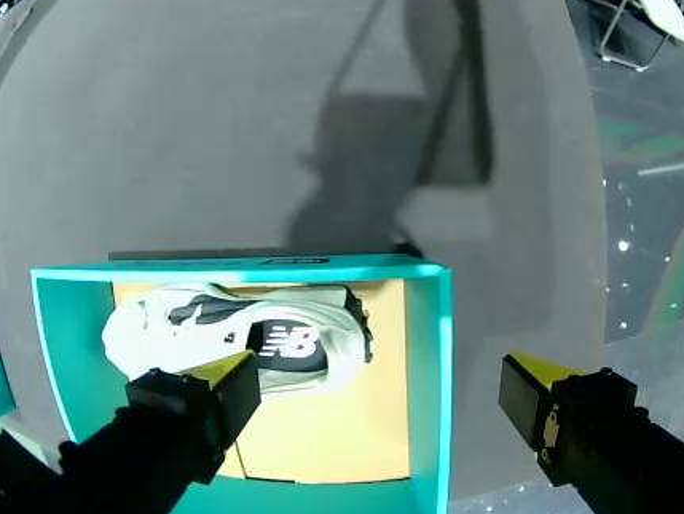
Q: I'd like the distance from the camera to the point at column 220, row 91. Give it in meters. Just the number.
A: 0.346
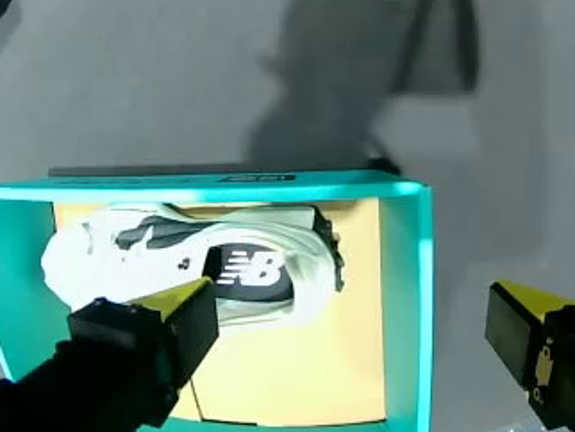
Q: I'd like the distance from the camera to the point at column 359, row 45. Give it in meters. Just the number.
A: 0.328
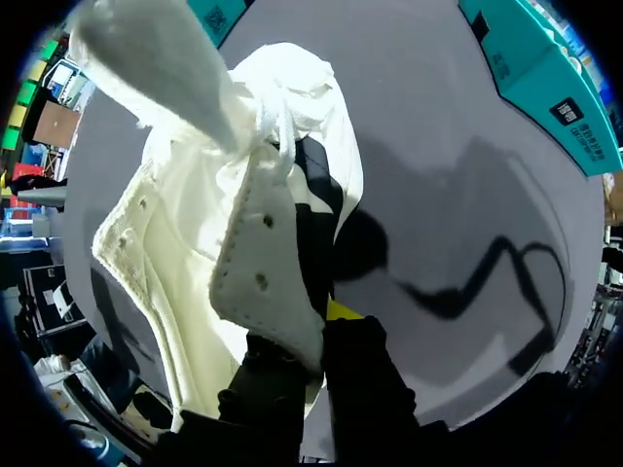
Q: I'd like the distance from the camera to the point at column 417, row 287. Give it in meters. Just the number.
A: 0.168
